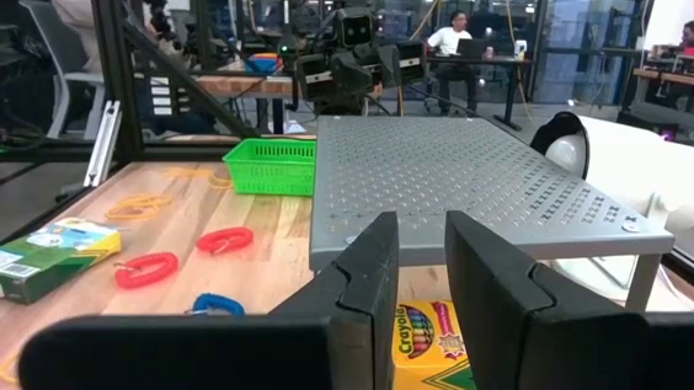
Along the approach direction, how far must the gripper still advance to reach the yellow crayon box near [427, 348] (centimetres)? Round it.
roughly 13 cm

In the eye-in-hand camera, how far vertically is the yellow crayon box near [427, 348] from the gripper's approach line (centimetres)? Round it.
17 cm down

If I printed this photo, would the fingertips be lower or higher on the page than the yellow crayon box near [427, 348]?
higher

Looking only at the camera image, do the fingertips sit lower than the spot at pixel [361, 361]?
no

